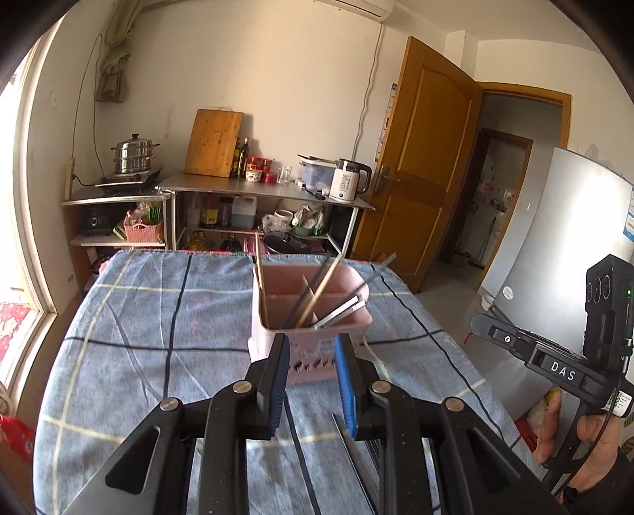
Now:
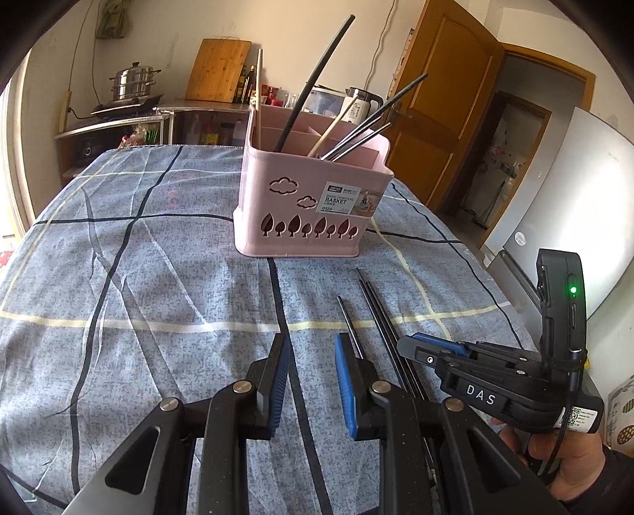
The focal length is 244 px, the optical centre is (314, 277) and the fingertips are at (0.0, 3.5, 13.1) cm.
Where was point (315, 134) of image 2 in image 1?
[309, 292]
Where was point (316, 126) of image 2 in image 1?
[309, 274]
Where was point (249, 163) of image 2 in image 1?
[260, 334]
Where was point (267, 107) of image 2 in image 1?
[268, 265]
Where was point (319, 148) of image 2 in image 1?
[312, 306]
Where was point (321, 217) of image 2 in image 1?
[317, 358]
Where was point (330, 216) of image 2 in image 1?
[324, 356]
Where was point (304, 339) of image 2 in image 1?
[310, 448]
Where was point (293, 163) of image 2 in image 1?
[294, 337]
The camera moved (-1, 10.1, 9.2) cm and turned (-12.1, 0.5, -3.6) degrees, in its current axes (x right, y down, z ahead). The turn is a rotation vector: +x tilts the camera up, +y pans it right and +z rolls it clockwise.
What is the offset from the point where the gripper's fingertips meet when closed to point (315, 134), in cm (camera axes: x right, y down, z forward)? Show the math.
In image 1: (309, 292)
Lens distortion: too large to triangulate
Depth ≈ 23.6 cm
Right of the camera ≈ 0.2 cm
Down from the camera ≈ -15.8 cm
From the fingertips = (right, down, depth) - fingertips = (0.2, -15.8, 23.6) - (0.0, 3.5, 13.1) = (0.2, -19.3, 10.5) cm
Between the fingers? no
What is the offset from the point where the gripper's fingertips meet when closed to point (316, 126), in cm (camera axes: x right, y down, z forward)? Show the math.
In image 1: (309, 274)
Lens distortion: too large to triangulate
Depth ≈ 24.7 cm
Right of the camera ≈ 0.3 cm
Down from the camera ≈ -17.8 cm
From the fingertips = (right, down, depth) - fingertips = (0.3, -17.8, 24.7) - (0.0, 3.5, 13.1) = (0.3, -21.3, 11.6) cm
Between the fingers? no
